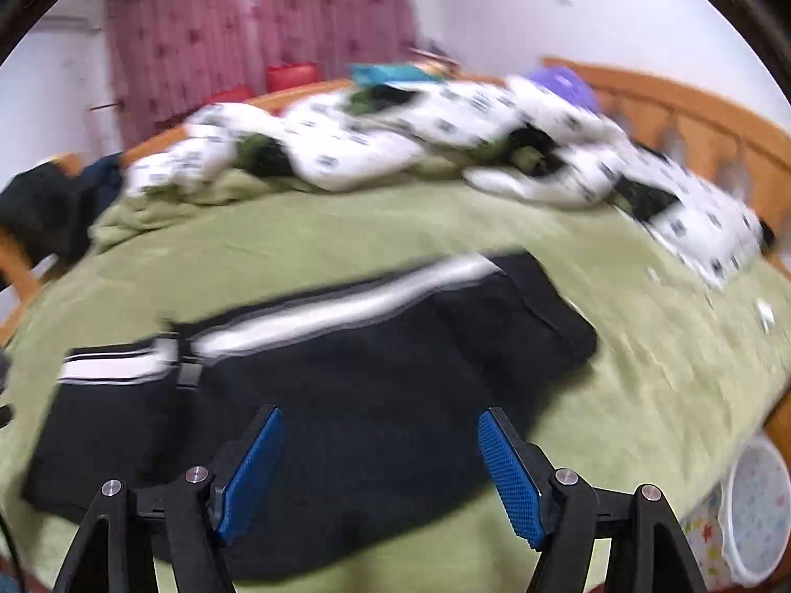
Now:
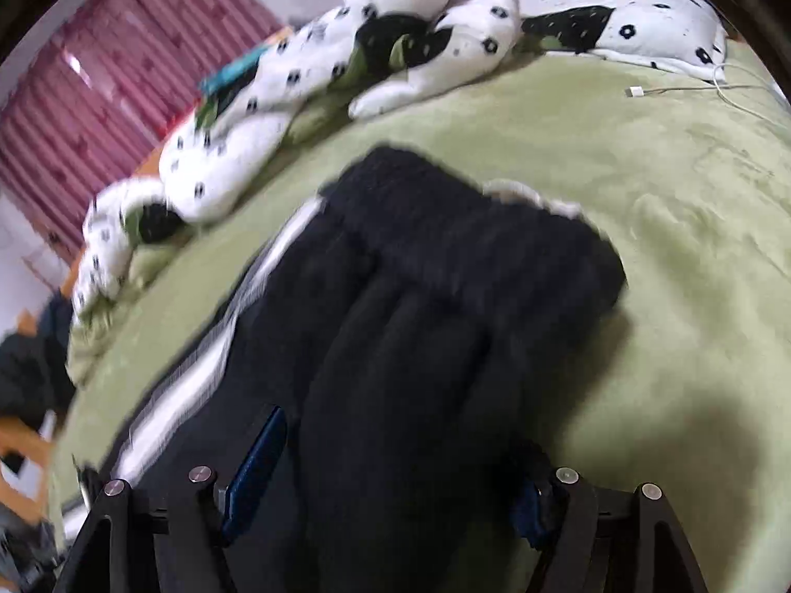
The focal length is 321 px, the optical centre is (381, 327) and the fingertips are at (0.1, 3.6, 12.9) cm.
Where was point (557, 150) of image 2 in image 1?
[594, 292]
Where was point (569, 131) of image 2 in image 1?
[605, 284]
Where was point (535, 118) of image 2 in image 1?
[591, 264]
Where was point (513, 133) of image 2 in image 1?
[576, 270]
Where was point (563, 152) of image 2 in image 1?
[597, 294]
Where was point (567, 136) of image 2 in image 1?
[602, 287]
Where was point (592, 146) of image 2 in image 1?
[611, 298]
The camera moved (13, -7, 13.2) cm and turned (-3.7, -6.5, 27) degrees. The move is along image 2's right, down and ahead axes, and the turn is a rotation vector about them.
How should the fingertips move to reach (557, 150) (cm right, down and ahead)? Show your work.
In image 1: (594, 292)
Lens distortion: too large to triangulate
Depth ≈ 15.7 cm
Right of the camera ≈ 11.1 cm
Down from the camera ≈ -11.1 cm
From the fingertips = (right, down, depth) - fingertips = (11.1, -11.1, 15.7) - (0.1, 3.6, 12.9) = (11.0, -14.7, 2.8) cm
Would closing now pinch that exact spot? no
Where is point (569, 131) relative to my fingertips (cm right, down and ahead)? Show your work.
In image 1: (605, 284)
Lens distortion: too large to triangulate
Depth ≈ 16.3 cm
Right of the camera ≈ 13.1 cm
Down from the camera ≈ -13.6 cm
From the fingertips = (right, down, depth) - fingertips = (13.1, -13.6, 16.3) - (0.1, 3.6, 12.9) = (13.0, -17.2, 3.4) cm
Would closing now pinch that exact spot? no
